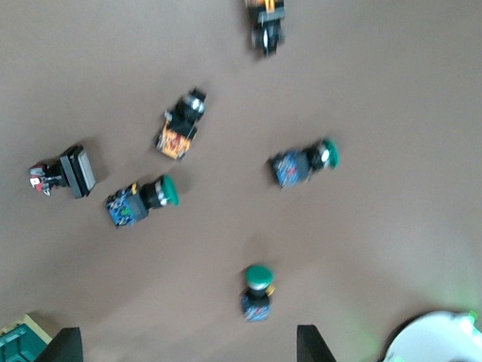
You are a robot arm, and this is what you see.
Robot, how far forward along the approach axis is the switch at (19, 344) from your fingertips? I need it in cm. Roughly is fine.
The remaining forward travel before the fingers are even with the switch at (19, 344) is 26 centimetres.

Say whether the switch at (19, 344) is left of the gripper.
yes

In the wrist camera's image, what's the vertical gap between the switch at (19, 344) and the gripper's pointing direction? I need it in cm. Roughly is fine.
In the wrist view, the vertical jog that puts the tool tip in line with the switch at (19, 344) is 15 centimetres down.

